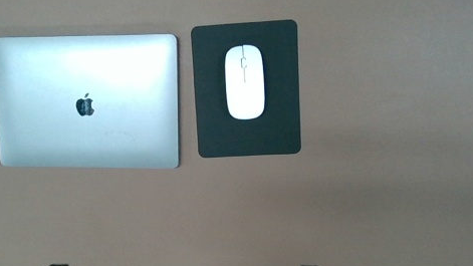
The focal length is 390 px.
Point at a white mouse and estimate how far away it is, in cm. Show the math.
Pixel: (244, 66)
Edges: (242, 45), (246, 118)
Apparent size = √((246 - 242)² + (118 - 45)²) = 73 px
Actual size ≈ 11.2 cm
Distance = focal length × actual size / apparent size = 390 × 11.2 / 73 = 59.8 cm
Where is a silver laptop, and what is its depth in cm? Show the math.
Pixel: (88, 101)
Edges: (84, 36), (86, 166)
Apparent size = √((86 - 84)² + (166 - 36)²) = 130 px
Actual size ≈ 21.0 cm
Distance = focal length × actual size / apparent size = 390 × 21.0 / 130 = 63.0 cm
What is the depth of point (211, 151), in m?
0.632
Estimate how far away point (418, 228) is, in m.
0.627
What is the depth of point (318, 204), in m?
0.633
